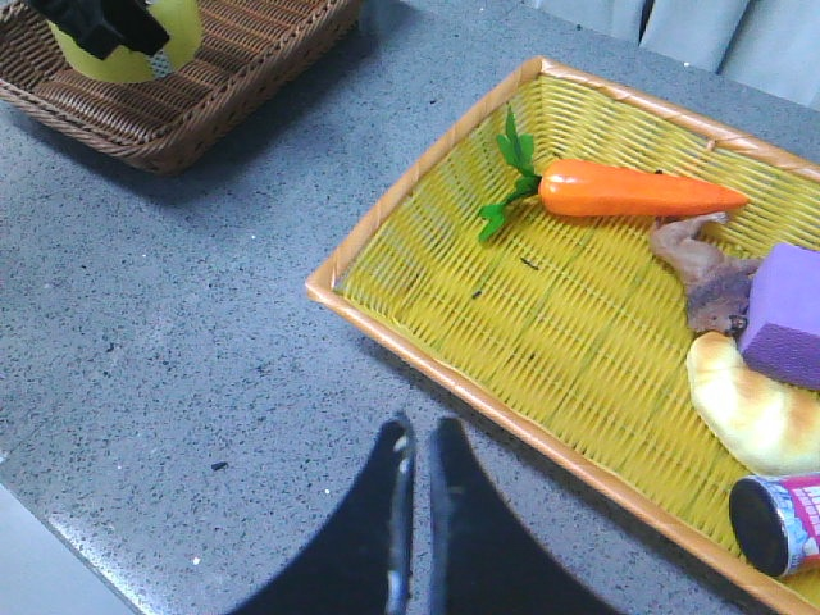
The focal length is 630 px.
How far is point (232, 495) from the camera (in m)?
0.364
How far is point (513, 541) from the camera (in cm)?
7.5
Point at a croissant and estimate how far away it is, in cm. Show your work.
Pixel: (764, 419)
Edge pixels: (727, 447), (774, 381)
Size in pixels = sqrt((774 - 727)**2 + (447 - 381)**2) = 81 px
Actual size ~ 4.5 cm
Distance = focal length * actual size / size in pixels = 630 * 4.5 / 81 = 35.0 cm
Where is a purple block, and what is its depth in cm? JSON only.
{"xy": [778, 345], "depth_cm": 36.9}
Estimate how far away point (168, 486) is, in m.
0.367
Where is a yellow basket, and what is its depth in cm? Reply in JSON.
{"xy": [554, 323], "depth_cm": 42.3}
